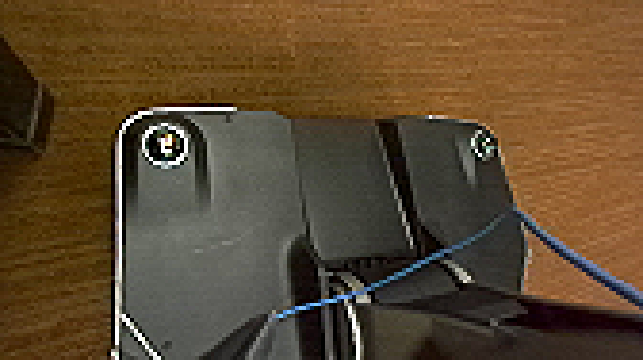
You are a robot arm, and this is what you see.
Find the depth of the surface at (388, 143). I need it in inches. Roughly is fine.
24 in.

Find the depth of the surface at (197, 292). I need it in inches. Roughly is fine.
16 in.

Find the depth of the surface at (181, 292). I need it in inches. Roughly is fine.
16 in.

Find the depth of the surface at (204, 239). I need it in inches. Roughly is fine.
17 in.

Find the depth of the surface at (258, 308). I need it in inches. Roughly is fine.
17 in.

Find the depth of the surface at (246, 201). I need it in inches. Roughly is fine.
18 in.

